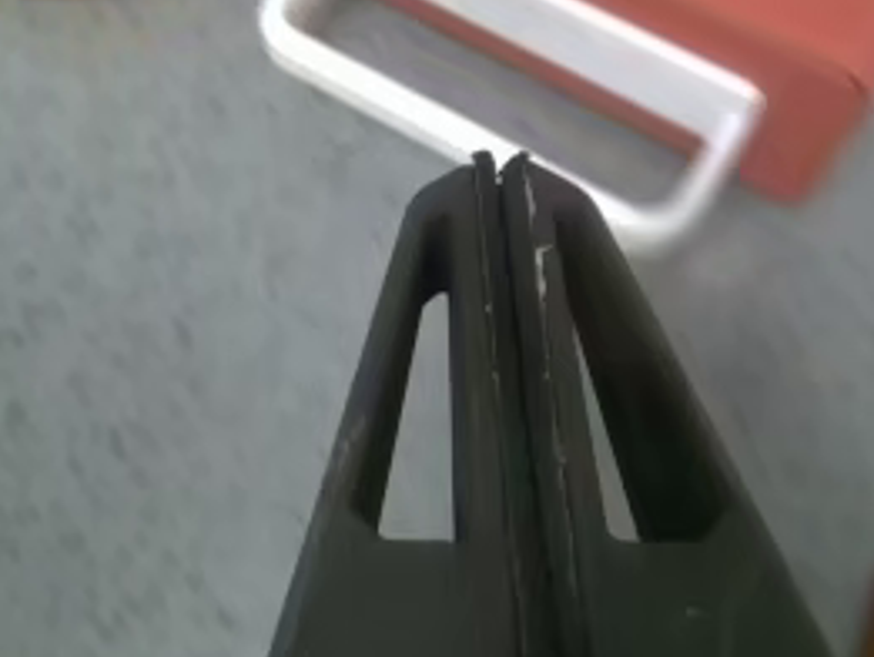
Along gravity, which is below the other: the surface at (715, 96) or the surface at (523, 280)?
The surface at (715, 96).
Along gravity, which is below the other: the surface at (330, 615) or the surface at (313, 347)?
The surface at (313, 347).
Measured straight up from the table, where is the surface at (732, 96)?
5.4 cm.
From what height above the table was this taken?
31.9 cm.
